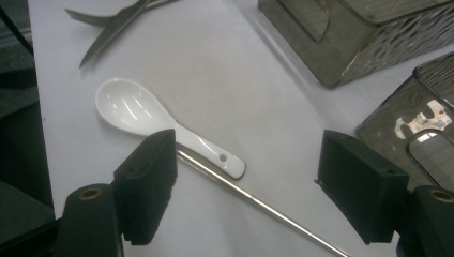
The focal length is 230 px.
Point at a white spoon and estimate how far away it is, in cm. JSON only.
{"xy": [130, 107], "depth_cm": 19.4}
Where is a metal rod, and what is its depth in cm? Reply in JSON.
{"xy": [194, 161], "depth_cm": 18.9}
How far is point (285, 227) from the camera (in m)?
0.169
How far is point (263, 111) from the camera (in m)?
0.217
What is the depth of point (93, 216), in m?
0.056
